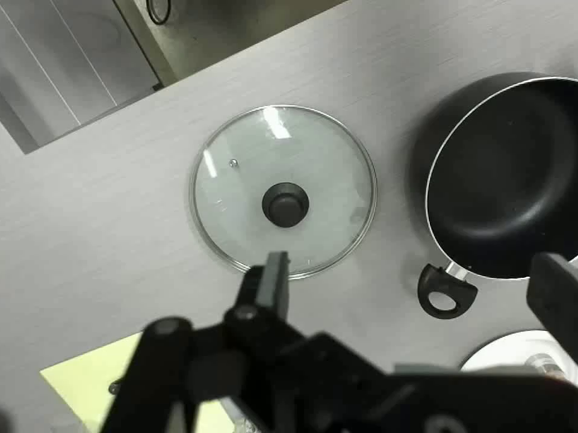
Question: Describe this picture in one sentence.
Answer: A camera looks down past a dark gripper at a grey surface holding a round lid, a black pot, part of a white dish and something flat and yellow.

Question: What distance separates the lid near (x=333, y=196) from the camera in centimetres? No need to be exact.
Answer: 60 cm

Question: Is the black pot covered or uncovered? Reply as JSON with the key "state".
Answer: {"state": "uncovered"}

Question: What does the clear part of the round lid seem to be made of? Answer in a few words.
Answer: Clear glass

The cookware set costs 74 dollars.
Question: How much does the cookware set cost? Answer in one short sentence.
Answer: The cookware set costs 74 dollars.

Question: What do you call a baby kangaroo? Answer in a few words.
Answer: A joey

